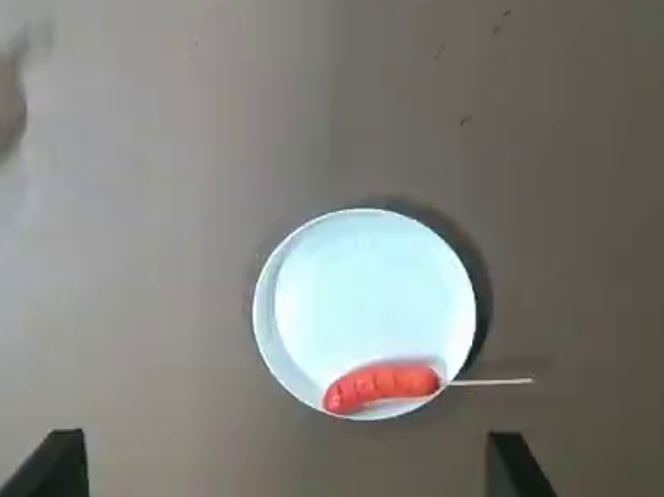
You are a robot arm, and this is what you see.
### how far the red sausage from gripper fingers
In cm, please. No need to be exact. Number only.
41

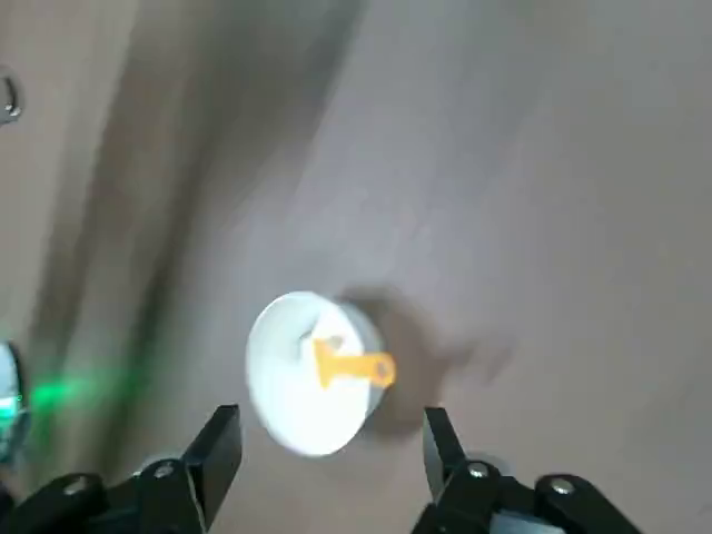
### how far the light brush at x=354, y=367 from gripper fingers
In cm, please. No need to be exact. Number only.
14

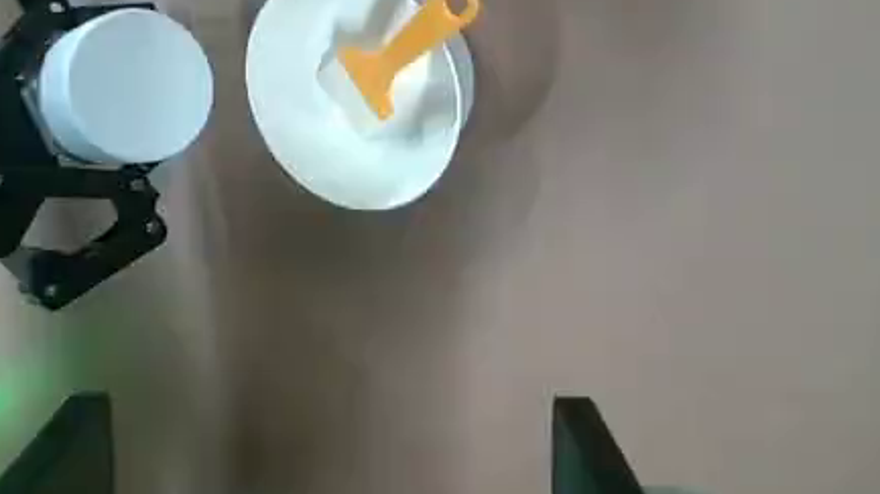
### how far the pot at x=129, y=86 from gripper fingers
In cm, please. No need to be exact. Number only.
15

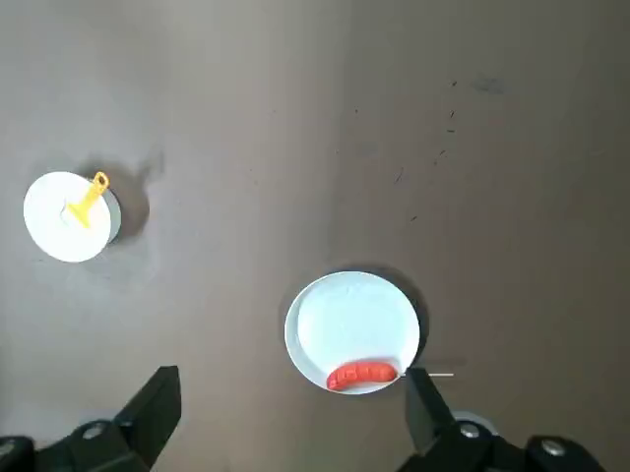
### how far the plate at x=351, y=321 from gripper fingers
In cm, please. No need to be exact. Number only.
38

